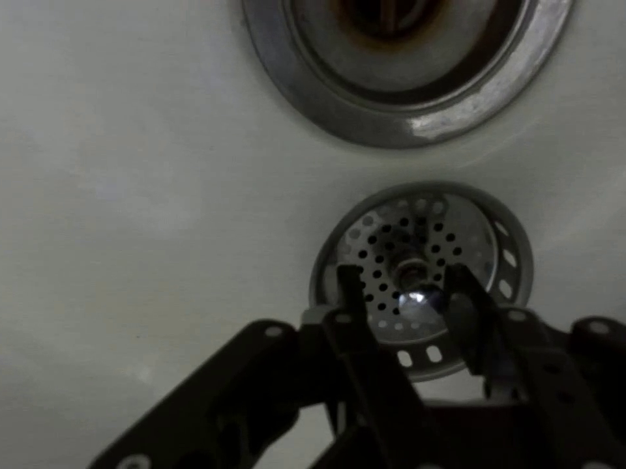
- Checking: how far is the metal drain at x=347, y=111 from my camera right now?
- That's 18.1 cm.
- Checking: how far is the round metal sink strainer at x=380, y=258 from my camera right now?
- That's 19.1 cm.
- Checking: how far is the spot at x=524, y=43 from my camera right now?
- That's 17.0 cm.
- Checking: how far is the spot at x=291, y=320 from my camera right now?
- That's 21.8 cm.
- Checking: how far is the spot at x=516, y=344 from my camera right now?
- That's 10.7 cm.
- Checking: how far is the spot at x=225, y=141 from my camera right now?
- That's 18.4 cm.
